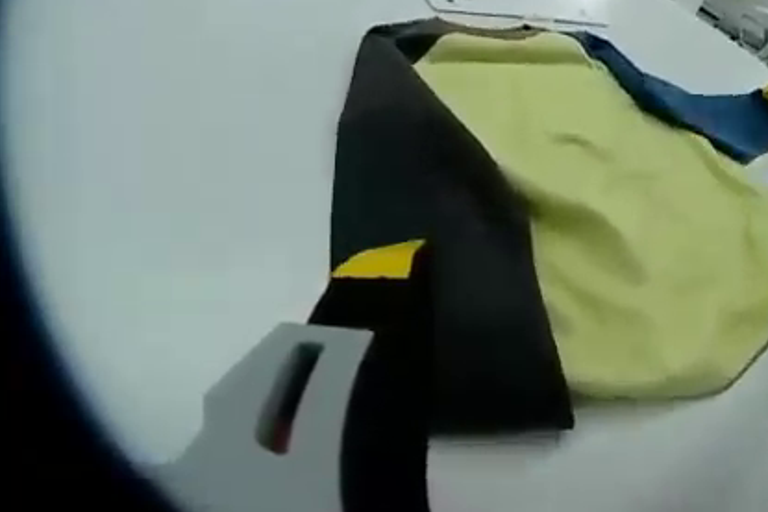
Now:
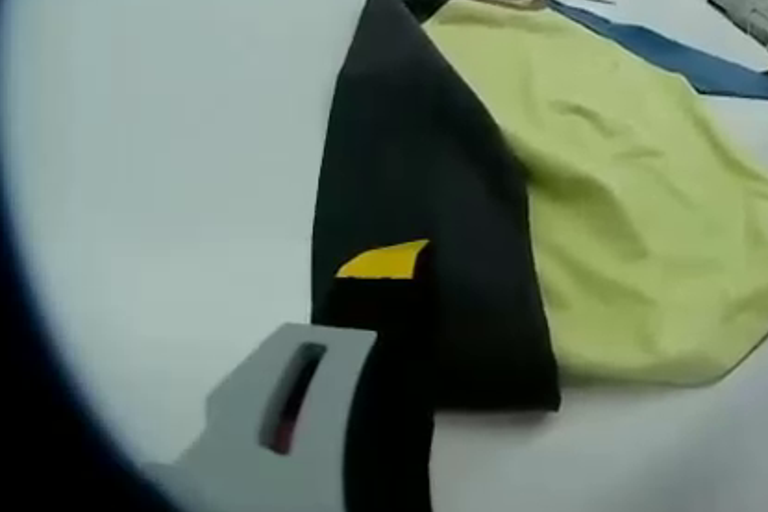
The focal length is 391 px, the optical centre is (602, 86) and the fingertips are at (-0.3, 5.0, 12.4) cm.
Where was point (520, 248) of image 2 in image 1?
[526, 278]
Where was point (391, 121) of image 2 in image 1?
[391, 164]
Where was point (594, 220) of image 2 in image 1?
[595, 247]
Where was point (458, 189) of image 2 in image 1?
[461, 225]
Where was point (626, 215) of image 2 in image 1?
[624, 239]
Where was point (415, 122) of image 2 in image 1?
[415, 164]
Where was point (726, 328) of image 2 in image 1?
[728, 340]
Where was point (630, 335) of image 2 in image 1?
[635, 353]
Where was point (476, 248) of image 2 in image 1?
[480, 276]
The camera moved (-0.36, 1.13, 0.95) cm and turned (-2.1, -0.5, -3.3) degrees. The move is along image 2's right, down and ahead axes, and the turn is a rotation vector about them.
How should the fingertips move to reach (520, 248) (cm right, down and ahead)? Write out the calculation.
Same point in image 1: (526, 278)
Lens distortion: too large to triangulate
Depth ≈ 16.9 cm
Right of the camera ≈ -3.8 cm
Down from the camera ≈ 7.6 cm
From the fingertips = (right, down, depth) - fingertips = (-3.8, 7.6, 16.9) - (-0.3, 5.0, 12.4) = (-3.5, 2.6, 4.5) cm
Between the fingers? no
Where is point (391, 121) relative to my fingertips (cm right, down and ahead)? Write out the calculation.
Same point in image 1: (391, 164)
Lens distortion: too large to triangulate
Depth ≈ 19.5 cm
Right of the camera ≈ -11.8 cm
Down from the camera ≈ 2.0 cm
From the fingertips = (right, down, depth) - fingertips = (-11.8, 2.0, 19.5) - (-0.3, 5.0, 12.4) = (-11.5, -3.0, 7.1) cm
Between the fingers? no
